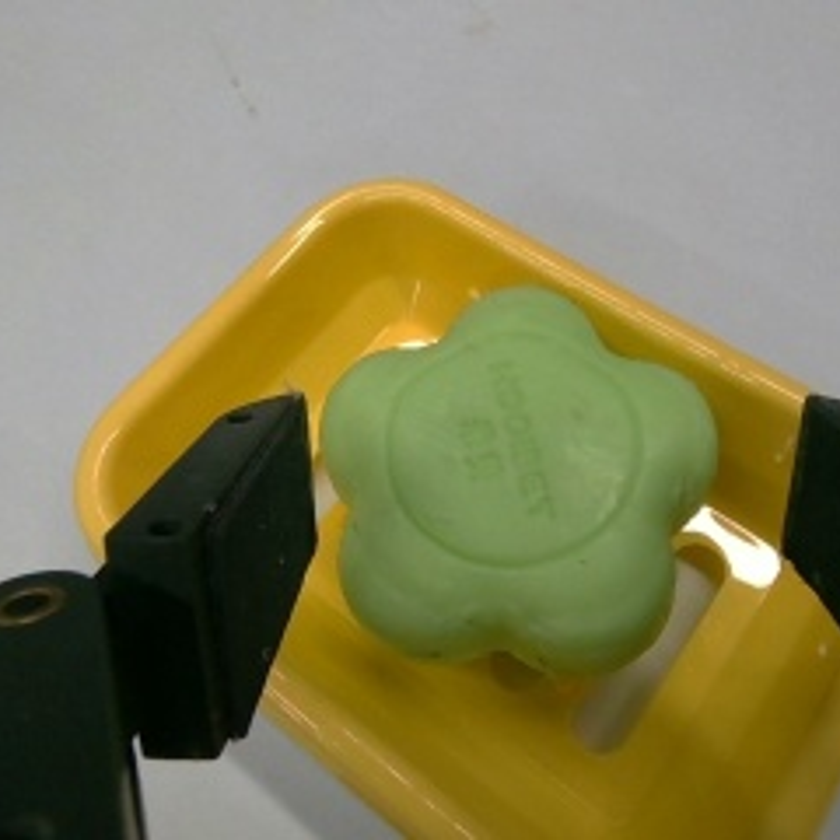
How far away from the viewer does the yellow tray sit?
Around 12.7 cm.

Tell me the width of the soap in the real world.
The soap: about 5.9 cm.

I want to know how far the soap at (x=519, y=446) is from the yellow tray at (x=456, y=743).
5.3 cm or so.

